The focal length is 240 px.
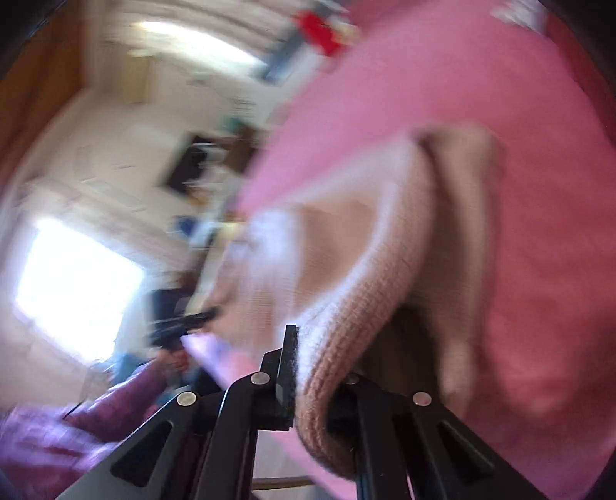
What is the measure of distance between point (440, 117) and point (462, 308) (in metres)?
0.182

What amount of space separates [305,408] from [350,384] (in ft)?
0.059

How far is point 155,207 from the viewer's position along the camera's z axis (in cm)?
200.0

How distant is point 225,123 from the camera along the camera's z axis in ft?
6.972

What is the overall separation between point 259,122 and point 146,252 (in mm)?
1676

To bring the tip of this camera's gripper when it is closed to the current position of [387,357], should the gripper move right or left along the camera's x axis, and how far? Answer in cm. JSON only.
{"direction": "right", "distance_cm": 4.4}

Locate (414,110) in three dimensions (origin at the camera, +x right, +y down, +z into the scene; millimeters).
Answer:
(126, -181, 199)

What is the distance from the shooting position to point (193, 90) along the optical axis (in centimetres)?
173.8

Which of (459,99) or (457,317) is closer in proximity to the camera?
(457,317)

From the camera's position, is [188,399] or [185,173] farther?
[185,173]

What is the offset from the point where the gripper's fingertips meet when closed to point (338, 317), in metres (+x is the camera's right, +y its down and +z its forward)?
(0.012, -0.019, -0.044)

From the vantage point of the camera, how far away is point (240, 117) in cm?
200.0

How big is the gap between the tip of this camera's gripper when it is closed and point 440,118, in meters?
0.221

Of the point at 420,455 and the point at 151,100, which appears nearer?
the point at 420,455

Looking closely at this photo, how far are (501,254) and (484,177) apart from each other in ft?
0.175

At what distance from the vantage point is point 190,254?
6.834ft

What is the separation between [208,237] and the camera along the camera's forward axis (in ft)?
5.116

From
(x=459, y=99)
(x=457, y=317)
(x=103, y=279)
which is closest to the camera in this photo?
(x=457, y=317)

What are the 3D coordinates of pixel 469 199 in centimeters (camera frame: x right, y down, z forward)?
(9.9, -4.2, 11.0)

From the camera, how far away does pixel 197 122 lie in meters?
2.200

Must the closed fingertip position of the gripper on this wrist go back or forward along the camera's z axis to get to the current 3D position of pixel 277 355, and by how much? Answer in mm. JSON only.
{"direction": "back", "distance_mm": 32}

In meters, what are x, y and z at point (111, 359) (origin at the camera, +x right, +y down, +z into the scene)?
(-1.996, 0.930, 1.705)

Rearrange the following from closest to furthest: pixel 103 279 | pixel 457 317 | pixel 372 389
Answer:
pixel 372 389, pixel 457 317, pixel 103 279

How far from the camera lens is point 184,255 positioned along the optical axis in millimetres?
2056

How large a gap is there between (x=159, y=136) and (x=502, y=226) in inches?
119.50

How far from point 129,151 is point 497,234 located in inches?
117.88

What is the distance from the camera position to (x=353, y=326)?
0.270ft
